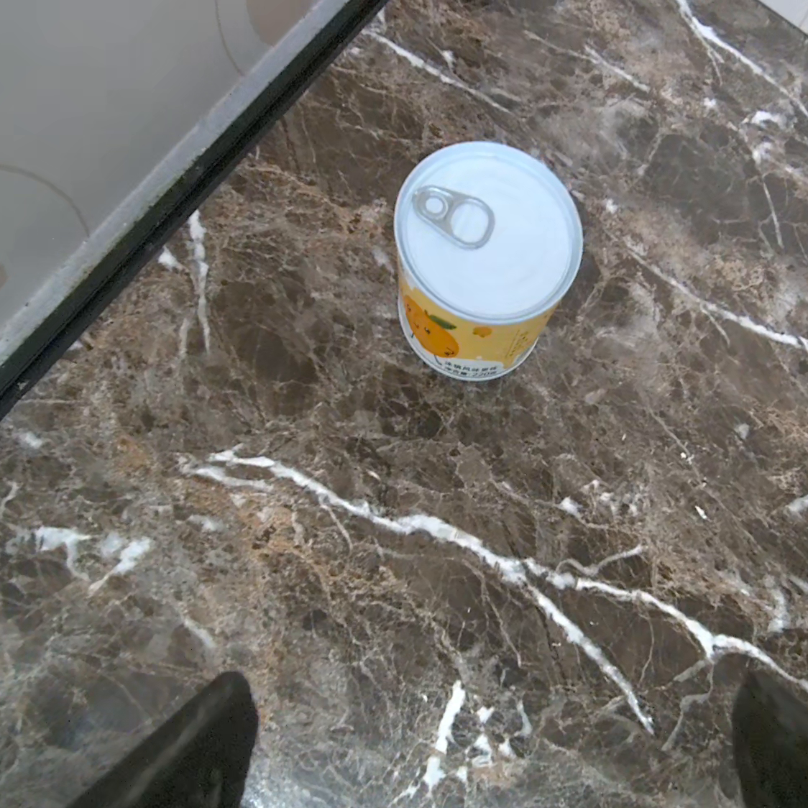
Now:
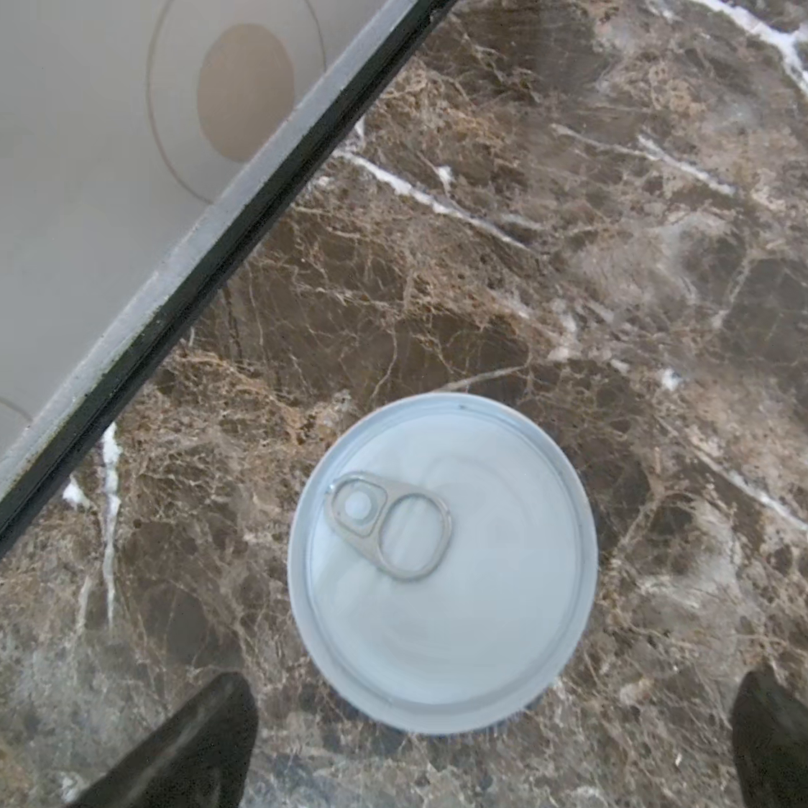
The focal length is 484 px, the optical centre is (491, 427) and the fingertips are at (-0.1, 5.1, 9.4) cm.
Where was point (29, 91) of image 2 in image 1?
out of view
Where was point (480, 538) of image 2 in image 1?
[510, 233]
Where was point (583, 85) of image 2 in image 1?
[545, 6]
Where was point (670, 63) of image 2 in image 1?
[605, 0]
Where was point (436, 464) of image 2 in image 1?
[482, 186]
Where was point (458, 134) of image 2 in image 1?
[457, 29]
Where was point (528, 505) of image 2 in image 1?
[540, 212]
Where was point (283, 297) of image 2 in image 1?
[329, 130]
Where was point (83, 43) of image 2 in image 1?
out of view
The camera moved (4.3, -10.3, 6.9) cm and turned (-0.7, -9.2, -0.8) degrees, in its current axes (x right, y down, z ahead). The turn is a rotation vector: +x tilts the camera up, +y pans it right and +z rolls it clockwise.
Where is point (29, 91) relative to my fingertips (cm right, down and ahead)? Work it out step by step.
In image 1: out of view, so can't triangulate
Depth ≈ 16.5 cm
Right of the camera ≈ -15.8 cm
Down from the camera ≈ -10.8 cm
From the fingertips = (right, down, depth) - fingertips = (-15.8, -10.8, 16.5) - (-0.1, 5.1, 9.4) = (-15.7, -15.9, 7.1) cm
Would closing now pinch that exact spot? no
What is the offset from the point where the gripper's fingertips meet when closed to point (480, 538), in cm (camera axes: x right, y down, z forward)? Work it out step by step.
In image 1: (510, 233)
Lens distortion: small, but non-square pixels can throw off triangulation
Depth ≈ 11.9 cm
Right of the camera ≈ -0.3 cm
Down from the camera ≈ 2.5 cm
From the fingertips = (right, down, depth) - fingertips = (-0.3, 2.5, 11.9) - (-0.1, 5.1, 9.4) = (-0.2, -2.6, 2.5) cm
Would closing now pinch that exact spot? no
